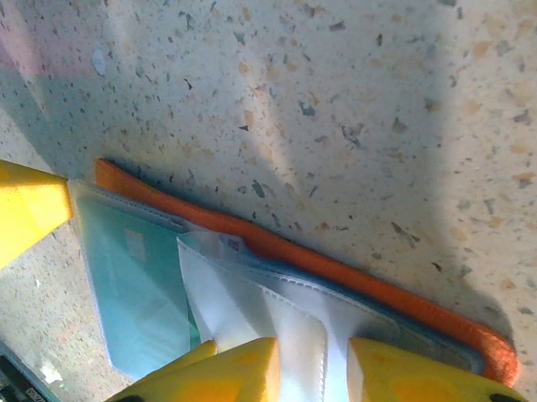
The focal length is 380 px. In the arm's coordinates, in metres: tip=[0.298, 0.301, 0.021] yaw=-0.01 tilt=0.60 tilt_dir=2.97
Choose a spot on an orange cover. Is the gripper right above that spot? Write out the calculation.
Orange cover: pixel (382, 285)
Spot straight below the gripper: (317, 352)
Offset right in the image ≈ 0.014 m
Offset up in the image ≈ 0.020 m
Image right, in the arm's axes = (cos(yaw), sin(yaw)) = (cos(-0.01), sin(-0.01)) = (1.000, -0.010)
Image up, in the arm's axes = (-sin(yaw), cos(yaw)) = (0.010, 1.000)
Move = offset right × image right + offset up × image up = 0.014 × (1.000, -0.010) + 0.020 × (0.010, 1.000) = (0.014, 0.020) m
Target = tip + move = (0.298, 0.301) + (0.014, 0.020) = (0.312, 0.321) m
Length of the move = √(0.014² + 0.020²) = 0.024 m
Lined up (within 0.02 m)? 0.024 ≥ 0.02, so no
